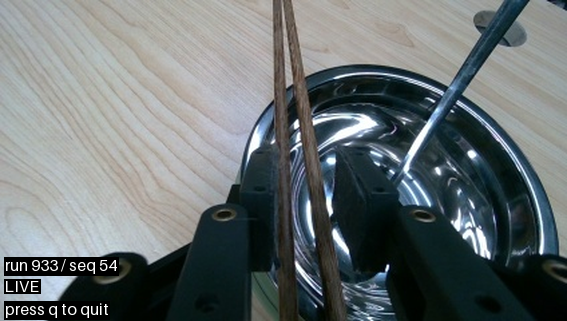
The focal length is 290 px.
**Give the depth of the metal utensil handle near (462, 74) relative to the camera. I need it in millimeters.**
149 mm

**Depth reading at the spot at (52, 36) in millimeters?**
211 mm

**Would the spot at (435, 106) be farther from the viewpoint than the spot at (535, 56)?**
No

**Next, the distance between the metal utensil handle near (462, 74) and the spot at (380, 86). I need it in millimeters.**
41 mm

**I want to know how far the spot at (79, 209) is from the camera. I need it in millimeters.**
157 mm

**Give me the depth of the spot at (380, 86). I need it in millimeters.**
158 mm

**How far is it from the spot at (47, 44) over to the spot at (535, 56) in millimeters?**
396 mm

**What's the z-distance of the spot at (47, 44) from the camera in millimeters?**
207 mm

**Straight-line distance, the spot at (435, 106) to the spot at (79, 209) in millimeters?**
201 mm

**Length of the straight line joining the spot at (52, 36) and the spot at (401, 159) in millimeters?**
257 mm

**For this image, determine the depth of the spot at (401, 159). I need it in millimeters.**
166 mm

